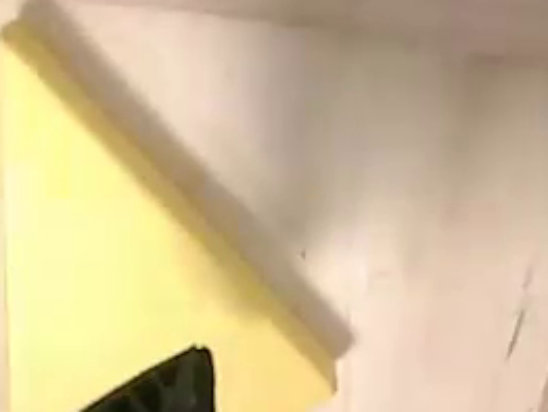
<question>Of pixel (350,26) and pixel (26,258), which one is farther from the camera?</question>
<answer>Pixel (26,258)</answer>
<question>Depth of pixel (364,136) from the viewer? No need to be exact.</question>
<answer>13 centimetres</answer>
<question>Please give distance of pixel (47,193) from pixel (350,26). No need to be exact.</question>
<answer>5 centimetres</answer>
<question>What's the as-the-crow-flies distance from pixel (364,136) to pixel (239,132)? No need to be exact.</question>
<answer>2 centimetres</answer>
